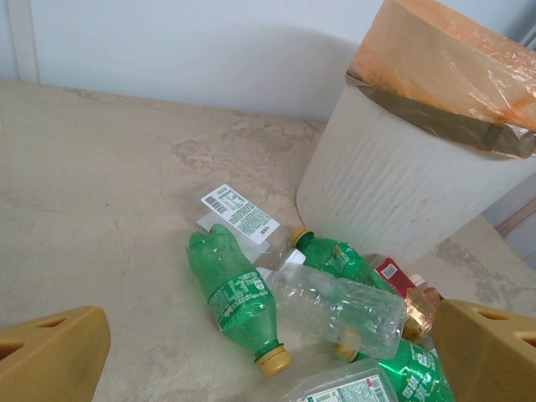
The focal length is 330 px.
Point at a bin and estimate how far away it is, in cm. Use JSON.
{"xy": [402, 184], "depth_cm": 35.8}
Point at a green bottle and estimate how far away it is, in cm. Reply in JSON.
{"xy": [239, 296], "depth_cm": 30.6}
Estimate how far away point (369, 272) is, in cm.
37.6
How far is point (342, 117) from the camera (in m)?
0.41
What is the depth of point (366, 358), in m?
0.31
